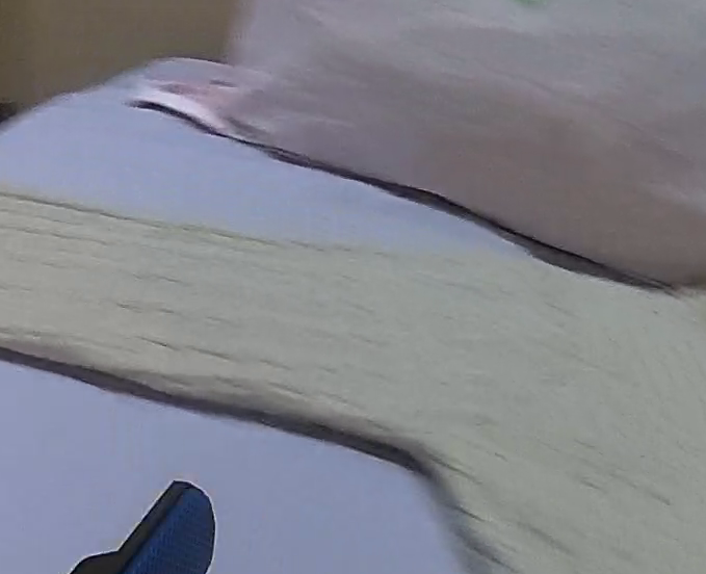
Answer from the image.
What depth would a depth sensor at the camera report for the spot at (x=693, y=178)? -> ~32.4cm
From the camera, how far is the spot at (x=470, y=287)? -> ~31.0cm
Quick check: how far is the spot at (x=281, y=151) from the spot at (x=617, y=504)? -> ~28.5cm
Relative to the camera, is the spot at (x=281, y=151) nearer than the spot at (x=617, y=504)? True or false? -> false
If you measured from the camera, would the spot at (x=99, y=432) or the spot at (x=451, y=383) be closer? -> the spot at (x=99, y=432)
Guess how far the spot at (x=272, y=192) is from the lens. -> ~35.5cm
